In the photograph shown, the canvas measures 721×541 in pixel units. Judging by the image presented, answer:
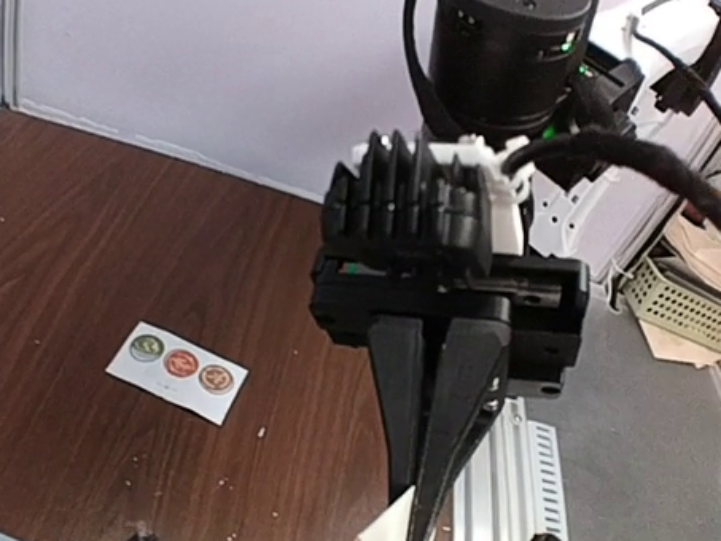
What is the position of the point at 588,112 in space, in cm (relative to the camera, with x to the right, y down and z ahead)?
(11.1, -7.7, 23.8)

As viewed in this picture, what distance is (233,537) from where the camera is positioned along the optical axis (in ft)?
1.205

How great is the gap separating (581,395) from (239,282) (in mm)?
430

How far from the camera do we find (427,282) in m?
0.181

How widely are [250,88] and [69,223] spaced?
298mm

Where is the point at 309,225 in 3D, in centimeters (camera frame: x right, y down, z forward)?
(-6.5, -5.8, 68.1)

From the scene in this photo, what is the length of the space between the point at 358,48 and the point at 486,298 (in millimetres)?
546

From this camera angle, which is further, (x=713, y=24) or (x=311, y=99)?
(x=311, y=99)

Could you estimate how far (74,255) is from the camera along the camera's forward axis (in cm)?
51.2

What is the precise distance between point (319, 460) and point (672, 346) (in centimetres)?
62.4

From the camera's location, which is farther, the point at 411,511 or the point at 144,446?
the point at 144,446

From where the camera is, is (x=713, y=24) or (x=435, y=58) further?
(x=713, y=24)

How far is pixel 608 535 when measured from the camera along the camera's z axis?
1.537 ft

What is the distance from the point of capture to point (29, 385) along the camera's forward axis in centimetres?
39.1

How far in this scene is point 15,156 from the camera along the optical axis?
1.940 feet

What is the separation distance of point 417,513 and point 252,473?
29.0 cm

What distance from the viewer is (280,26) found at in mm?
628

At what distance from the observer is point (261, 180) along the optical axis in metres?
0.725

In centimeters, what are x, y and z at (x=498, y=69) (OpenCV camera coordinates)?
(4.9, -7.1, 17.7)

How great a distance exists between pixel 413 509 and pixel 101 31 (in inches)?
29.25

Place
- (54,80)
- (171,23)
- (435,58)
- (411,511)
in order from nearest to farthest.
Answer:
(411,511) → (435,58) → (171,23) → (54,80)

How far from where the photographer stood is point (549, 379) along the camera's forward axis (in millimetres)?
198

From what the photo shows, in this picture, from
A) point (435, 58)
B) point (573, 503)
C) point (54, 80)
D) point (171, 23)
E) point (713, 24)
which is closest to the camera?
point (435, 58)
